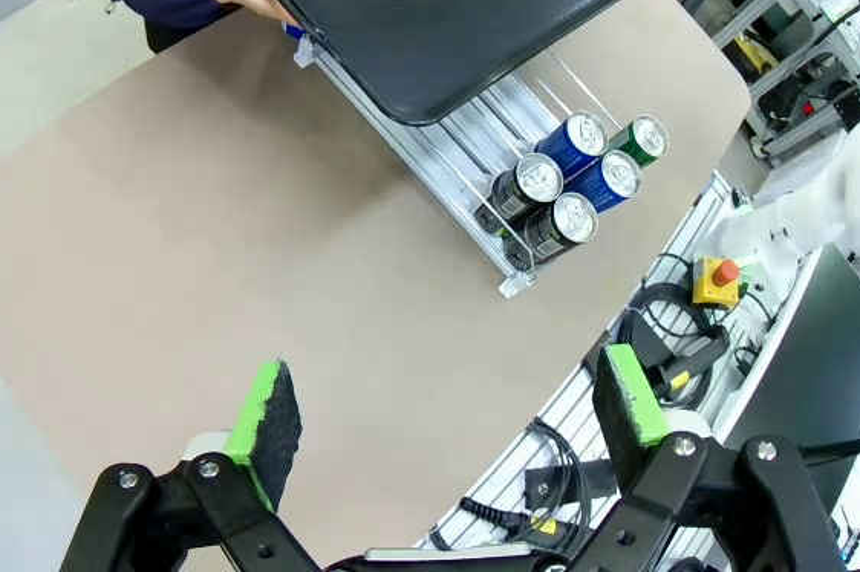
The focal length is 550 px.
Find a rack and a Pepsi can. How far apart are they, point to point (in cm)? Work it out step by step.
Rack: at (456, 155), depth ≈ 65.3 cm
Pepsi can: at (612, 181), depth ≈ 53.8 cm
Difference in the image plane ≈ 15.4 cm
Depth difference = 65.3 - 53.8 = 11.5 cm
Total distance = √(difference in the image plane² + depth difference²) = √(15.4² + 11.5²) = 19.2 cm
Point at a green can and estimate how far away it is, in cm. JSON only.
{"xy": [643, 139], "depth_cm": 56.9}
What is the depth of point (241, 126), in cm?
59.4
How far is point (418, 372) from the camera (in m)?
0.559
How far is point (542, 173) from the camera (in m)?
0.534
